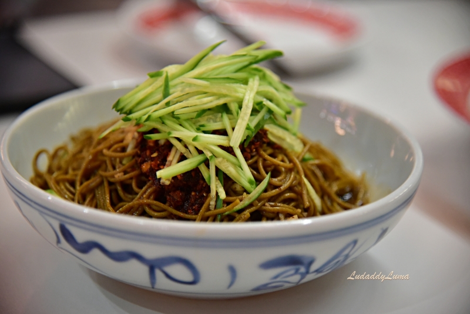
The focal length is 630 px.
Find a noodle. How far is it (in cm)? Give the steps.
Pixel: (141, 194)
Opposite edges: (33, 168), (366, 191)
Size in pixels = √((366 - 33)² + (191 - 168)²) = 334 px
Physical size ≈ 14.9 cm
Depth = focal length · physical size / size in pixels = 630 · 14.9 / 334 = 28.1 cm
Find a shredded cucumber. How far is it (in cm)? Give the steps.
Pixel: (214, 112)
Opposite edges: (114, 108), (299, 113)
Size in pixels = √((299 - 114)² + (113 - 108)²) = 185 px
Physical size ≈ 7.8 cm
Depth = focal length · physical size / size in pixels = 630 · 7.8 / 185 = 26.6 cm
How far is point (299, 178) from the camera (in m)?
0.278
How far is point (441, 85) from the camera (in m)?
0.363
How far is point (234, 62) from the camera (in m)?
0.274
